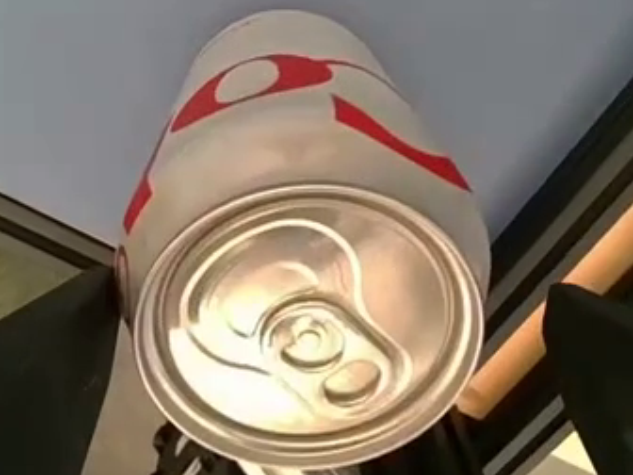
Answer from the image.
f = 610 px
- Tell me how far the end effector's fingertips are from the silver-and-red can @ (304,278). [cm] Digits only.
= 1.8
